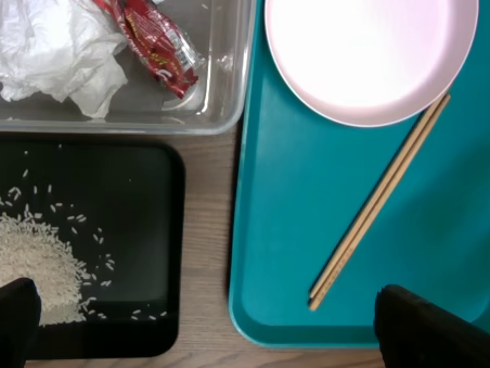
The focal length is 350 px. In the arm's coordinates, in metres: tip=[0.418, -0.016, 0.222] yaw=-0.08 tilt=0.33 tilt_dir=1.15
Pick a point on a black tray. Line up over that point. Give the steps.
Black tray: pixel (119, 179)
Where the gripper would land: (178, 175)
Gap right in the picture ~ -0.052 m
Gap up in the picture ~ -0.003 m
Picture right, in the arm's axes = (cos(yaw), sin(yaw)) = (cos(-0.08), sin(-0.08)) = (0.997, -0.080)
Picture up, in the arm's axes = (-sin(yaw), cos(yaw)) = (0.080, 0.997)
Move = gap right * picture right + gap up * picture up = -0.052 * (0.997, -0.080) + (-0.003) * (0.080, 0.997) = (-0.052, 0.001) m
Target = tip + move = (0.418, -0.016) + (-0.052, 0.001) = (0.366, -0.015) m
Length of the move = sqrt((-0.052)**2 + 0.001**2) = 0.052 m
Lined up before the move (within 0.02 m)? 0.052 >= 0.02, so no
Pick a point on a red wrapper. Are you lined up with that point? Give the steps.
Red wrapper: pixel (160, 46)
Where the gripper would land: (178, 175)
Gap right in the picture ~ -0.015 m
Gap up in the picture ~ 0.104 m
Picture right, in the arm's axes = (cos(yaw), sin(yaw)) = (cos(-0.08), sin(-0.08)) = (0.997, -0.080)
Picture up, in the arm's axes = (-sin(yaw), cos(yaw)) = (0.080, 0.997)
Move = gap right * picture right + gap up * picture up = -0.015 * (0.997, -0.080) + 0.104 * (0.080, 0.997) = (-0.007, 0.105) m
Target = tip + move = (0.418, -0.016) + (-0.007, 0.105) = (0.411, 0.089) m
Length of the move = sqrt((-0.007)**2 + 0.105**2) = 0.105 m
Lined up (within 0.02 m)? 0.105 >= 0.02, so no
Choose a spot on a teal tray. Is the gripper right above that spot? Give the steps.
Teal tray: pixel (445, 243)
Where the gripper would land: (178, 175)
Gap right in the picture ~ 0.271 m
Gap up in the picture ~ -0.072 m
Picture right, in the arm's axes = (cos(yaw), sin(yaw)) = (cos(-0.08), sin(-0.08)) = (0.997, -0.080)
Picture up, in the arm's axes = (-sin(yaw), cos(yaw)) = (0.080, 0.997)
Move = gap right * picture right + gap up * picture up = 0.271 * (0.997, -0.080) + (-0.072) * (0.080, 0.997) = (0.264, -0.093) m
Target = tip + move = (0.418, -0.016) + (0.264, -0.093) = (0.682, -0.109) m
Length of the move = sqrt(0.264**2 + (-0.093)**2) = 0.280 m
Lined up (within 0.02 m)? 0.280 >= 0.02, so no
